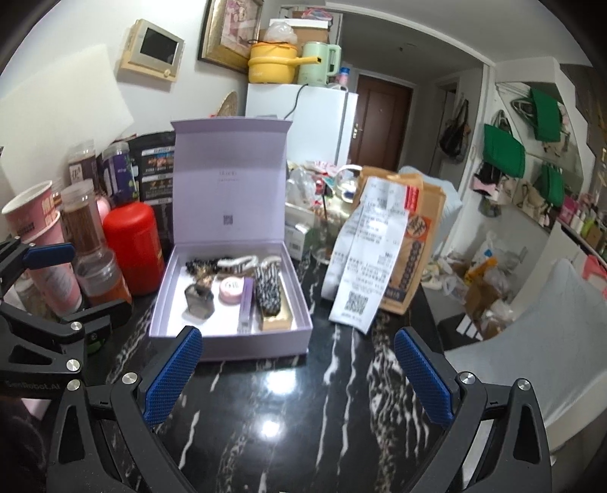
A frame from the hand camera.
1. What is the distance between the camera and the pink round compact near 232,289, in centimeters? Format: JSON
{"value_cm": 38.8}
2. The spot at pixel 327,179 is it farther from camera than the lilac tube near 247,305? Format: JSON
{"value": true}
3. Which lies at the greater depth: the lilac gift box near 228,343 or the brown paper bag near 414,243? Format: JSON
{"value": "brown paper bag"}
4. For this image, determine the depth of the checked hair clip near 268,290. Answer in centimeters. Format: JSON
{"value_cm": 34.0}
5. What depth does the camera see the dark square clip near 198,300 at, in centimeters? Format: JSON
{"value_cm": 34.3}
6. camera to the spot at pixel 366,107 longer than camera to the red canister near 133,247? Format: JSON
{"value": true}
